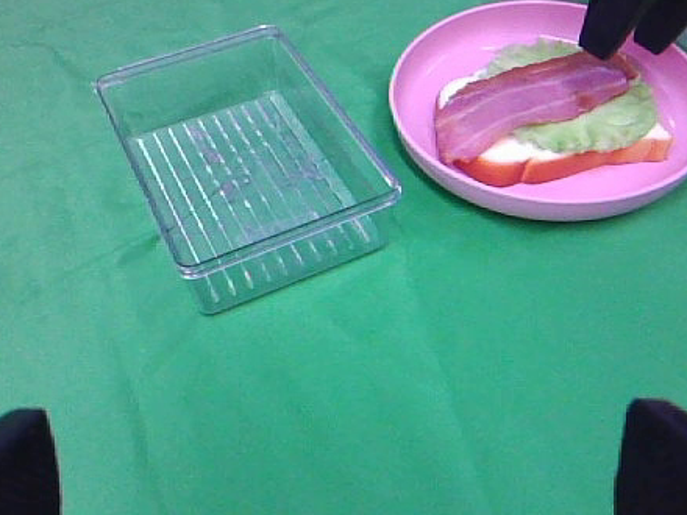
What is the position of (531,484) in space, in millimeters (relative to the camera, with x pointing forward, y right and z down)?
(370, 90, 108)

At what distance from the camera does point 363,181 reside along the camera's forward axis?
472 mm

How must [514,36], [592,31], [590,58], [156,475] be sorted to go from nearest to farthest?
1. [156,475]
2. [592,31]
3. [590,58]
4. [514,36]

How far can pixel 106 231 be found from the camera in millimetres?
484

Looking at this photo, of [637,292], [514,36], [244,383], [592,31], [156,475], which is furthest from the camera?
[514,36]

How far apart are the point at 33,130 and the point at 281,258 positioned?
238mm

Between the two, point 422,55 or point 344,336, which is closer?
point 344,336

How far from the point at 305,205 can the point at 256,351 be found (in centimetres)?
11.3

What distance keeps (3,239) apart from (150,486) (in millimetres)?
202

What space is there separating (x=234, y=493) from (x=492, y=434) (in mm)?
130

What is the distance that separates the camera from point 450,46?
1.870 feet

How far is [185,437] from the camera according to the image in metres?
0.391

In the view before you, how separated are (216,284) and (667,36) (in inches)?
12.74

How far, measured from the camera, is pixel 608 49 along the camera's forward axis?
1.576 ft

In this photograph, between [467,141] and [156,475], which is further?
[467,141]

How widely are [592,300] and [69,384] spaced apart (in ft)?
0.959

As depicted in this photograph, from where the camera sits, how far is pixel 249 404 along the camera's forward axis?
0.402 metres

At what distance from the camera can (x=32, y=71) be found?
1.955 ft

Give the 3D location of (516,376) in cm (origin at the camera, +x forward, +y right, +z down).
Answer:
(40.8, 9.1, 6.3)

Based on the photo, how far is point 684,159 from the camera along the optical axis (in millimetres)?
483

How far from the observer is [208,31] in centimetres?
62.2

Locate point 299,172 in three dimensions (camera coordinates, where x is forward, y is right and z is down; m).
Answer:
(0.514, -0.030, -0.057)

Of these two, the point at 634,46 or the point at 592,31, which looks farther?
the point at 634,46
